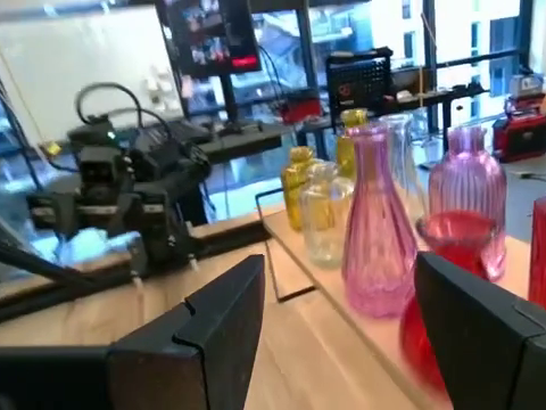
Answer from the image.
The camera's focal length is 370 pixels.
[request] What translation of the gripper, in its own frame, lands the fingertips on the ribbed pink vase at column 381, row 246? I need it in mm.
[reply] 46 right, then 71 down, then 154 forward
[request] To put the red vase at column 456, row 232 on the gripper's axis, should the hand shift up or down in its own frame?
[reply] down
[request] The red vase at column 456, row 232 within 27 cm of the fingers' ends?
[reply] Yes.
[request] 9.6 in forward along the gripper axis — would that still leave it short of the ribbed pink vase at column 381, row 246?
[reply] No.
